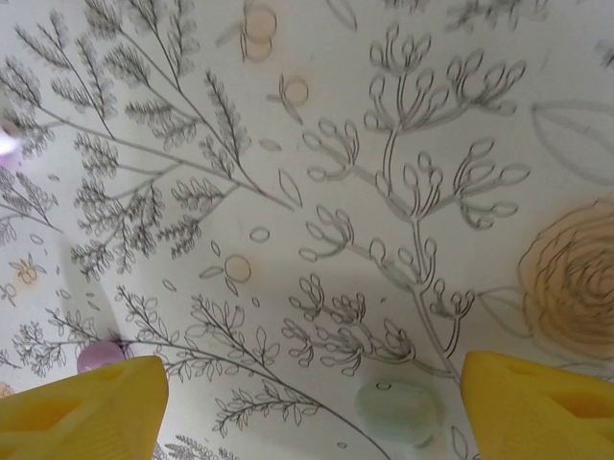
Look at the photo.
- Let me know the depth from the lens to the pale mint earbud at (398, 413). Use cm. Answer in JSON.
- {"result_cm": 10.2}
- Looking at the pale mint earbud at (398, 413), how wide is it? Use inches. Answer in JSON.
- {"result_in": 0.9}
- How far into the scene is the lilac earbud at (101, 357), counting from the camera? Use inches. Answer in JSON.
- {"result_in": 5.1}
